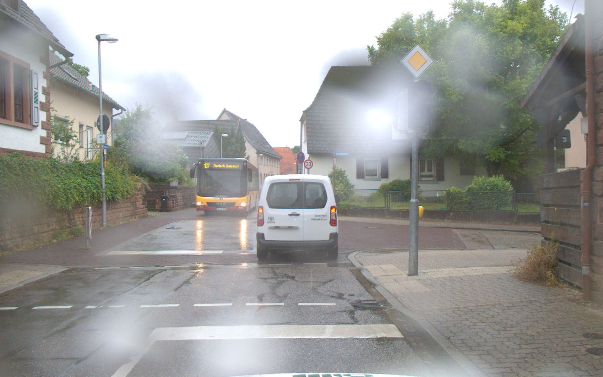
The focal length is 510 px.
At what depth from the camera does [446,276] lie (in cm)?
834

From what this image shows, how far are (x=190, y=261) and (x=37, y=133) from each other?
9789 millimetres

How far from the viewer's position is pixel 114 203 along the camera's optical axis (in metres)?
19.0

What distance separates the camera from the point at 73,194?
1502 centimetres

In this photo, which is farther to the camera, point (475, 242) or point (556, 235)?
point (475, 242)

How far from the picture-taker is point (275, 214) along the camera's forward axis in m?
10.5

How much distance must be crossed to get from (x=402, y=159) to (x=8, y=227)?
25.0 m

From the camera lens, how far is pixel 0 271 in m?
9.59

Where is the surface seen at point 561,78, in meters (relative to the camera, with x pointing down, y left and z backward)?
(-1.53, -3.82, -7.60)

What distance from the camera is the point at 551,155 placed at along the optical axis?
7860 millimetres

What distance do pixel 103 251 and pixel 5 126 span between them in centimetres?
608

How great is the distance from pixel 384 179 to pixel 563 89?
24901 mm

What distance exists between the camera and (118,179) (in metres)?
19.0

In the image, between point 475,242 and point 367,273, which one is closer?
point 367,273

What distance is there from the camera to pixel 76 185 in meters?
15.3

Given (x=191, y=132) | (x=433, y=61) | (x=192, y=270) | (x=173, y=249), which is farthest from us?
(x=191, y=132)

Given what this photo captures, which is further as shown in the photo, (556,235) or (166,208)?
(166,208)

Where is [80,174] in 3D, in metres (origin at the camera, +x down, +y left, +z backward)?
(-0.34, 7.18, -16.11)

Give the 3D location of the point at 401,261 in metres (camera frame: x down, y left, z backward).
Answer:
(1.47, -1.93, -10.33)

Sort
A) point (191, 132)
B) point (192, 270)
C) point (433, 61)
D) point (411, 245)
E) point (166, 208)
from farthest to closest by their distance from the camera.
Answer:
point (191, 132), point (166, 208), point (411, 245), point (192, 270), point (433, 61)

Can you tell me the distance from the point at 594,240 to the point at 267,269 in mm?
5690

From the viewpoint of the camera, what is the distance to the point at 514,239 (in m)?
15.7

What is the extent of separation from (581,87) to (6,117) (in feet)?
51.9
